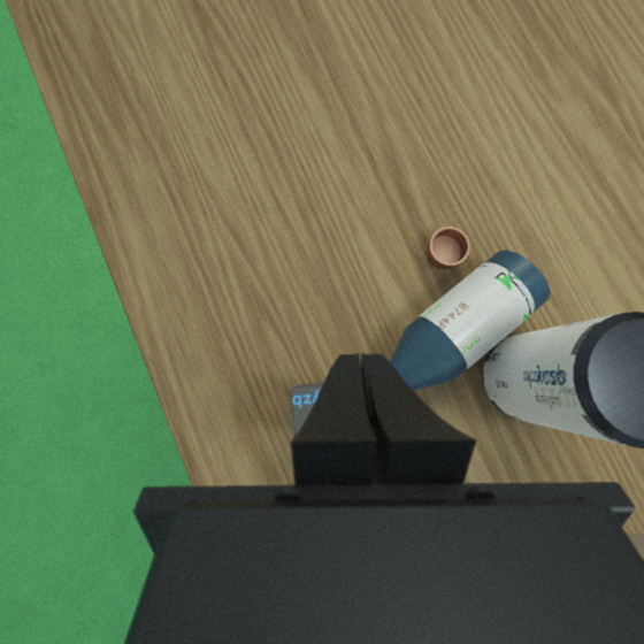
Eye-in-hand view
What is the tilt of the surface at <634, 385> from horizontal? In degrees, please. roughly 0 degrees
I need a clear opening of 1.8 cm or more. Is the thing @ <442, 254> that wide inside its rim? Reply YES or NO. YES
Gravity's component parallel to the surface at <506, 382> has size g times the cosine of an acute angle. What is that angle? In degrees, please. roughly 0 degrees
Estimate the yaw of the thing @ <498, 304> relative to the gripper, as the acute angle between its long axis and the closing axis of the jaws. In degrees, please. roughly 38 degrees
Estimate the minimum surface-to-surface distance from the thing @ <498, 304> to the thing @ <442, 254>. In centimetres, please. roughly 1.1 cm
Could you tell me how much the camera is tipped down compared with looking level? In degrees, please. roughly 82 degrees
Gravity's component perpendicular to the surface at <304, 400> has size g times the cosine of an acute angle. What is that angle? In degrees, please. roughly 0 degrees
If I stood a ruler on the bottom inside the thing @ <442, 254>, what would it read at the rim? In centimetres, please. roughly 1.4 cm
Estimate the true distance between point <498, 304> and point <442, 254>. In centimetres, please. roughly 7.0 cm
